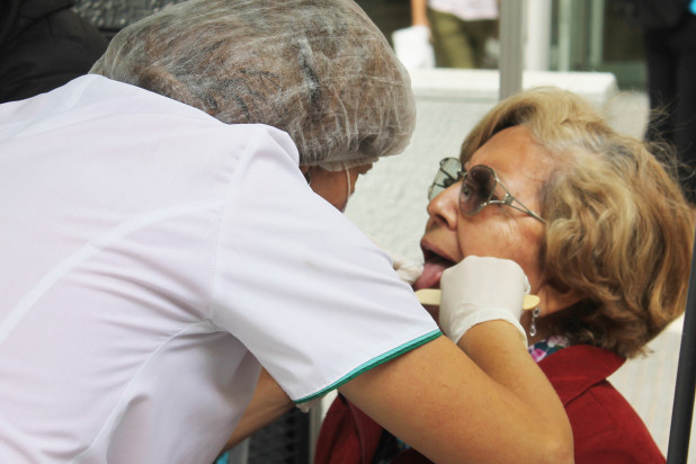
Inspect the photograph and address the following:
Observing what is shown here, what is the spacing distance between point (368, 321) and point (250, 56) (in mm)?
352

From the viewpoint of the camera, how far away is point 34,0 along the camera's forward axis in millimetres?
2050

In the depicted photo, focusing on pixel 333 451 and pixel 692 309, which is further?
pixel 333 451

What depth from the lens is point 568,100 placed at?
75.3 inches

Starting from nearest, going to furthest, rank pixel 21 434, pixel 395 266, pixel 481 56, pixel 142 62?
pixel 21 434 < pixel 142 62 < pixel 395 266 < pixel 481 56

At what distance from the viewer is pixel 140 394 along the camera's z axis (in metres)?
1.23

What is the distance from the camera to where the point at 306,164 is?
4.79 feet

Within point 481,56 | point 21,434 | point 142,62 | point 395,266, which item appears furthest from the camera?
point 481,56

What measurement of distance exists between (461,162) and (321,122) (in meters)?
0.65

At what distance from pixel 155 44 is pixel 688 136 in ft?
13.2

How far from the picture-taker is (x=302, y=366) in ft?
3.99

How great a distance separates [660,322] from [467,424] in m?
0.70

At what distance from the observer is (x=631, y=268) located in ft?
5.79

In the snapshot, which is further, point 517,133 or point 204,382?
point 517,133

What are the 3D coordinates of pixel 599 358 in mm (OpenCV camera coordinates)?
(389, 196, 1747)

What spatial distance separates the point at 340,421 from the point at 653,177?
67 centimetres

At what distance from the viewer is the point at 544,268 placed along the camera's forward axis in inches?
70.6

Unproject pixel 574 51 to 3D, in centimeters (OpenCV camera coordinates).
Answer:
(107, -86, 534)

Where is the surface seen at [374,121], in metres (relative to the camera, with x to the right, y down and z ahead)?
(0.03, -0.14, 1.45)

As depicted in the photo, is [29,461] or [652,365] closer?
[29,461]

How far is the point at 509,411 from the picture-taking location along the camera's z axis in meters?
1.26

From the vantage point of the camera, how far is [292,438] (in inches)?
121

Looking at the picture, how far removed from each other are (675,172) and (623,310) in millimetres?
292
